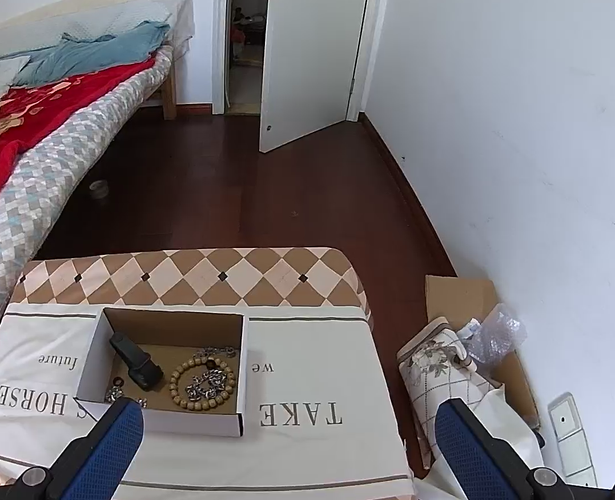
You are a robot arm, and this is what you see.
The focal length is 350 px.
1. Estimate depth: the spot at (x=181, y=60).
Its depth is about 184.7 cm.
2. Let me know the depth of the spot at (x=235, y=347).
Estimated at 42.5 cm.
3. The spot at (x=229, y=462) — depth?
Roughly 32.2 cm from the viewpoint.
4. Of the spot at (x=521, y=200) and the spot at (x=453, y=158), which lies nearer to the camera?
I'd say the spot at (x=521, y=200).
